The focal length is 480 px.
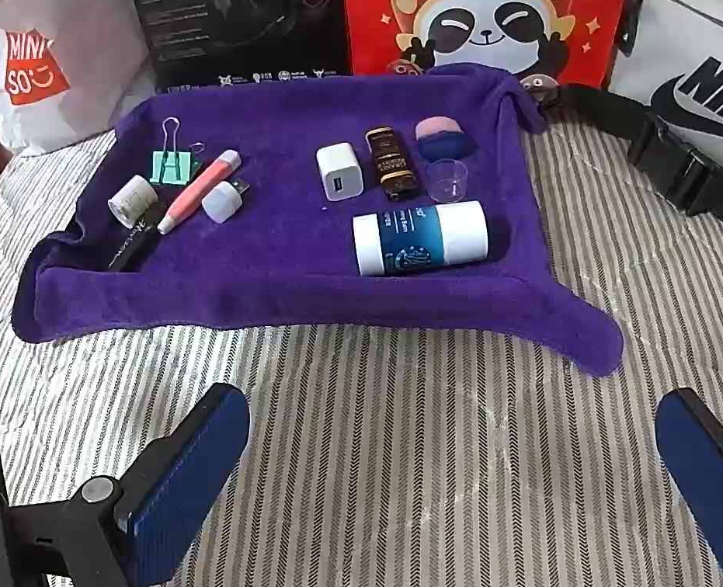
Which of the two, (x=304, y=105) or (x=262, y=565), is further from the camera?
(x=304, y=105)

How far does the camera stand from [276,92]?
375 millimetres

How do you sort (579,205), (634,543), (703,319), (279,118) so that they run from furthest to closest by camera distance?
(279,118)
(579,205)
(703,319)
(634,543)

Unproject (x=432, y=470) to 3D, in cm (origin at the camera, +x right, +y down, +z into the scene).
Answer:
(3.2, 8.8, 22.3)

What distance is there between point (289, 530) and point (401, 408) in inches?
3.44

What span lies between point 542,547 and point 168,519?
18.1 cm

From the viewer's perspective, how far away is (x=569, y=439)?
21.9 cm

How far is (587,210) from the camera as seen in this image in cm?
30.5

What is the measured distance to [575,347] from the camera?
233 millimetres

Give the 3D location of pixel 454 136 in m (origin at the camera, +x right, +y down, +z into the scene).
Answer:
(0.066, -0.114, 0.329)

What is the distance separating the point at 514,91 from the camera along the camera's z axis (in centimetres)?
32.5

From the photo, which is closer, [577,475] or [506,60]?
[577,475]

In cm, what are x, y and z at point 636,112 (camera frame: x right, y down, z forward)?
(22.2, -14.9, 32.4)

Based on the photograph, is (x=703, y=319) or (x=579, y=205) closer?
(x=703, y=319)

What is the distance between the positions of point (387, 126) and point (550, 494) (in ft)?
0.938

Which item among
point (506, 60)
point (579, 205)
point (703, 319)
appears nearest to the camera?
point (703, 319)

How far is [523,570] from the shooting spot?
186mm

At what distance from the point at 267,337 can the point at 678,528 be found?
0.816 ft

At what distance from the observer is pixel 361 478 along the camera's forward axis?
22.6 centimetres

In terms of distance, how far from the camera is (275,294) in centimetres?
25.6

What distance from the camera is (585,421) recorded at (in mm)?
223

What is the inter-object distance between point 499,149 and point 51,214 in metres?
0.404

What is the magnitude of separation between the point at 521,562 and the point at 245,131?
372 mm
